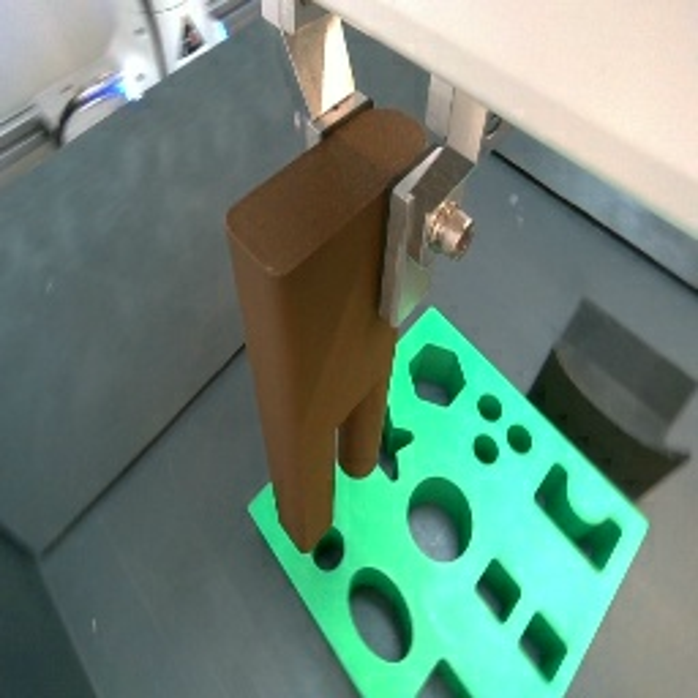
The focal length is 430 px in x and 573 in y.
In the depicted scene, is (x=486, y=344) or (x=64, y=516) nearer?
(x=64, y=516)

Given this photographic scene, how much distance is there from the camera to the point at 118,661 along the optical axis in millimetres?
348

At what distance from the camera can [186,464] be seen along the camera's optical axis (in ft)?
1.374

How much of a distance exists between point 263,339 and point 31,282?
0.332 metres

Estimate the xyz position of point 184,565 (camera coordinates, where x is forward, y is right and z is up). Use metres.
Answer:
(0.379, -0.140, -0.143)

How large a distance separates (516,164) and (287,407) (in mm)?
559

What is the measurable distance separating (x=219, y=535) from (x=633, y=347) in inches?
16.85

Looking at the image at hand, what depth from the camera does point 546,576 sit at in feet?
1.057

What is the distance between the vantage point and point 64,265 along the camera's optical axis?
0.369 metres

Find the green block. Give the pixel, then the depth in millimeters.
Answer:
[519, 560], 328 millimeters

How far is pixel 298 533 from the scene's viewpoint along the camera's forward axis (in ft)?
0.709

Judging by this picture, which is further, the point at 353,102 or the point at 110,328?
the point at 110,328

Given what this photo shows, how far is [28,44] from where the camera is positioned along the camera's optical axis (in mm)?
553

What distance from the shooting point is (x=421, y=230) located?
11.6 centimetres

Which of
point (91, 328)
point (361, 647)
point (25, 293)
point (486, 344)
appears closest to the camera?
point (361, 647)

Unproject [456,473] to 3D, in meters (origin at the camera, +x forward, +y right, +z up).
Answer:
(0.359, 0.097, -0.076)

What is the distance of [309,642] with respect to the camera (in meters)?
0.352

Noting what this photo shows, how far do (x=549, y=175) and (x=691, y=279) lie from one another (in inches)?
7.50
